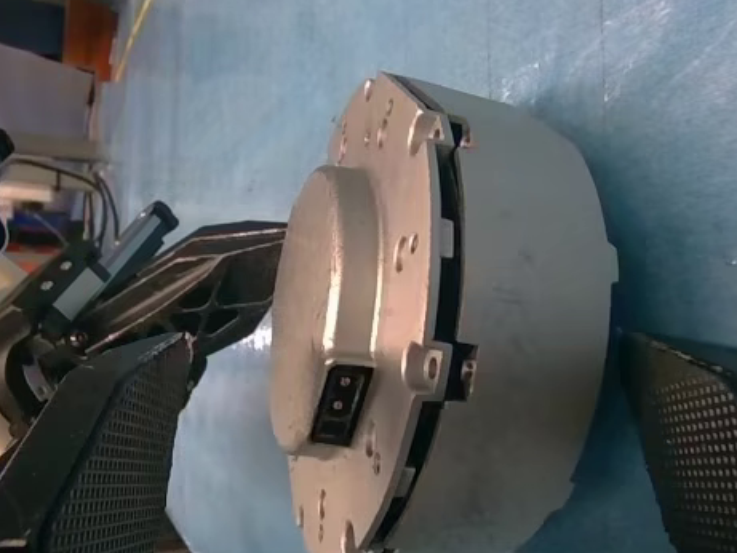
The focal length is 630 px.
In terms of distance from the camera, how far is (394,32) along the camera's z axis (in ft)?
0.629

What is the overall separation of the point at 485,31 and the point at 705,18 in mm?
59

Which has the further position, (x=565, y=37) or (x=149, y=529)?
(x=565, y=37)

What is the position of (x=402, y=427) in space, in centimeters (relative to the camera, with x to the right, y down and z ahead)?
(0.4, 2.0, 8.5)

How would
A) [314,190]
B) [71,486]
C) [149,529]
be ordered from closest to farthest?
[71,486], [149,529], [314,190]

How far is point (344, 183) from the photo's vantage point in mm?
103

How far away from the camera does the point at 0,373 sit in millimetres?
172

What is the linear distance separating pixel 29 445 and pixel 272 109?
0.231 metres

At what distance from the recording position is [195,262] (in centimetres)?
15.9

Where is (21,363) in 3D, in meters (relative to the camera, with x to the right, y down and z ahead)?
(-0.099, 0.025, 0.174)

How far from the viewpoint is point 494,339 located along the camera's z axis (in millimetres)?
87

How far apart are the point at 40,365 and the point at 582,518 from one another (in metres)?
0.146

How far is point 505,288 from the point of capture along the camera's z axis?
8.9cm

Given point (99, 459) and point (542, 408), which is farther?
point (542, 408)

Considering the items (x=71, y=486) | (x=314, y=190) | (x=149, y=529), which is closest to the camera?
(x=71, y=486)

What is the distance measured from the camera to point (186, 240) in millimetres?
165

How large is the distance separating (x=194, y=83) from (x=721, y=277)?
1.260 ft

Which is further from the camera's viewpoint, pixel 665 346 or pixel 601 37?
pixel 601 37

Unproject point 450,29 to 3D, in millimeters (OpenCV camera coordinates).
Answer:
(21, -64, 166)

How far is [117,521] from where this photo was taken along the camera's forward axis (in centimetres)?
7.0

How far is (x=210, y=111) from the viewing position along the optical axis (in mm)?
373

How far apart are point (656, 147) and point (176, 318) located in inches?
4.59

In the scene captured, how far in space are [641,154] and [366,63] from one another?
116 millimetres
